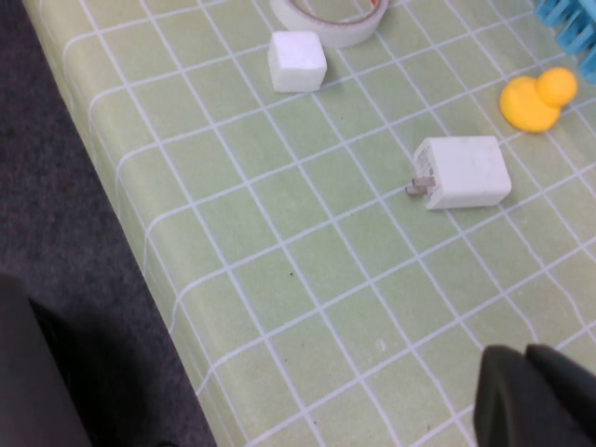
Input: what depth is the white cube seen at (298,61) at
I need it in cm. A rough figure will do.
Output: I'd estimate 38 cm.
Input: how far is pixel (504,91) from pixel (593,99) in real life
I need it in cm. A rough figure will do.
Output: approx 9 cm
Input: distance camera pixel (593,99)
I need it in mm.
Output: 459 mm or so.
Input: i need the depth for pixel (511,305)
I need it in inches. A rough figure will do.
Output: 15 in or so.
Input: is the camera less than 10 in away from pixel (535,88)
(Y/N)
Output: N
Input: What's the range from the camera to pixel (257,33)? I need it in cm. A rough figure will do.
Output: I'd estimate 41 cm.
